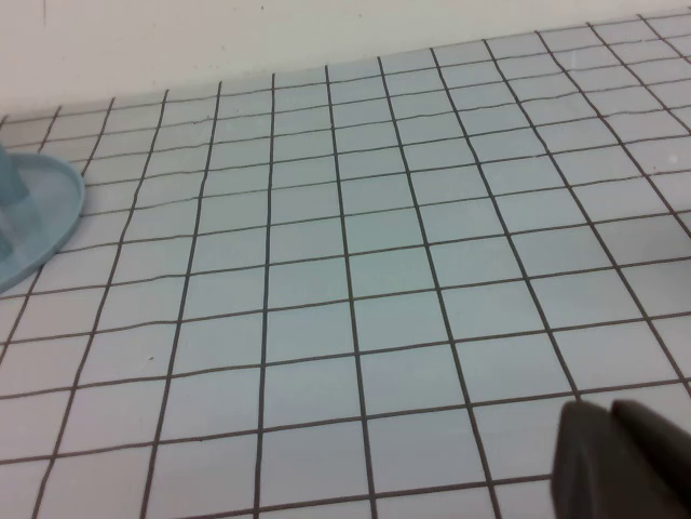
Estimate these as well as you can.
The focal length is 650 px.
Estimate how far from the lens pixel column 171, row 109 is. Roughly is fine.
0.49 m
Is pixel column 143, row 397 in front of pixel column 177, row 62, as seen from the camera?
yes
Depth reading at pixel column 52, row 324? Roughly is fine.
0.34 m
Of the two, pixel column 21, row 360 and pixel column 316, row 55, which is closest to the camera?
pixel column 21, row 360
Give an estimate of the distance between pixel column 143, row 397 and pixel column 52, row 324. Roughly is fine.
0.08 m
